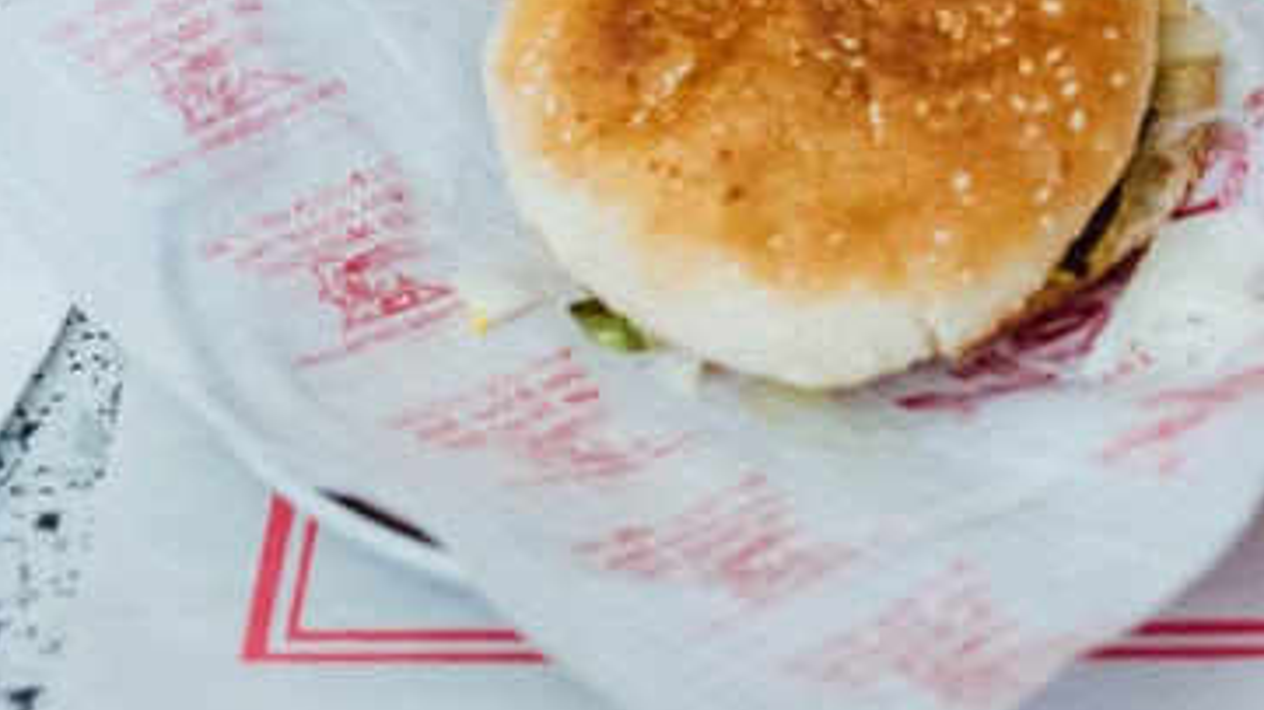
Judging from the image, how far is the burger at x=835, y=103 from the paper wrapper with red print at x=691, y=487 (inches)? 2.4
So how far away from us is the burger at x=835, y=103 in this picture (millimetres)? 772
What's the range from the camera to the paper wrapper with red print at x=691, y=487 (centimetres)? 75.1
